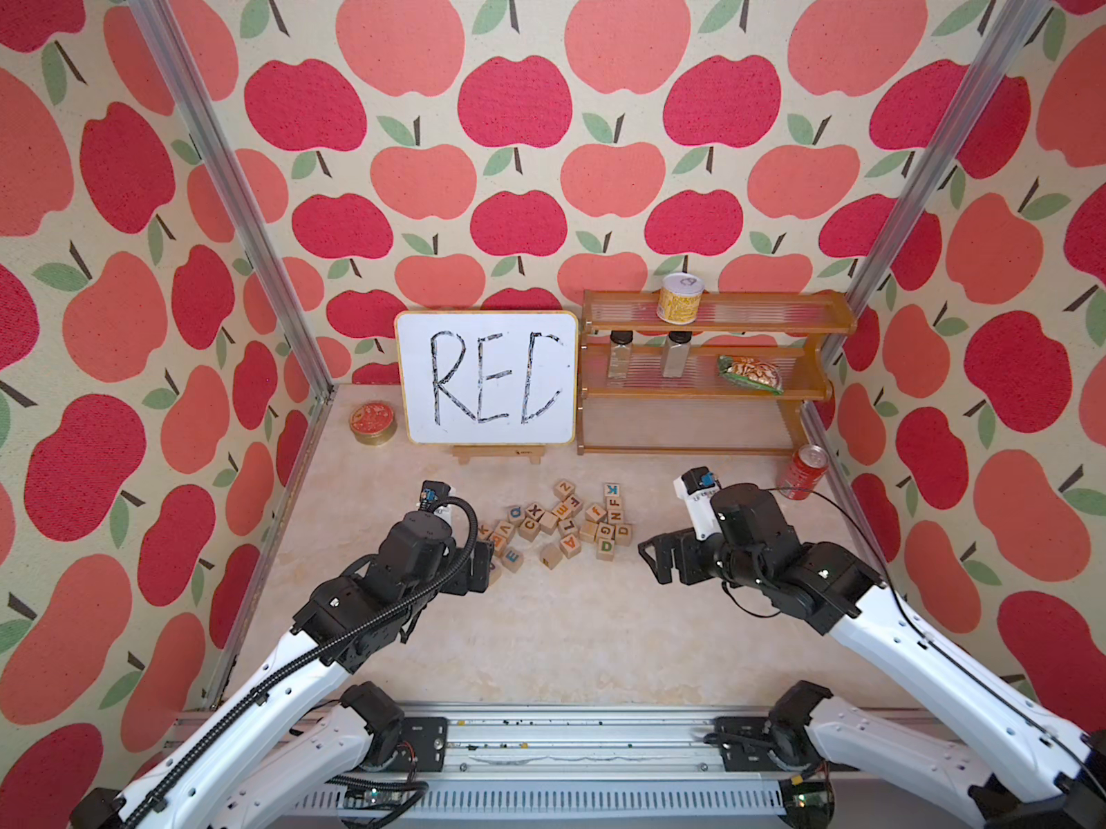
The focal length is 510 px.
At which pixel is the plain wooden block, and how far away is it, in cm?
(552, 554), 94.4 cm
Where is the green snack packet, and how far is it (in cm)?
(764, 375), 96.1 cm
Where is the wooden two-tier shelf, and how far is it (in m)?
(744, 377), 0.972 m
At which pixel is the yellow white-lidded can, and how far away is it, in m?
(676, 307), 0.903 m
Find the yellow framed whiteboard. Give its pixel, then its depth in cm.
(472, 377), 99.3 cm
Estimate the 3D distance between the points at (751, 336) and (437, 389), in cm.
72.0
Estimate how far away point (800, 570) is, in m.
0.521
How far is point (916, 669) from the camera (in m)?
0.451
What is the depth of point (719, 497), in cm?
59.8
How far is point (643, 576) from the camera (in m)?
0.930
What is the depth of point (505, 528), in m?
0.957
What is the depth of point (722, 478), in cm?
107.4
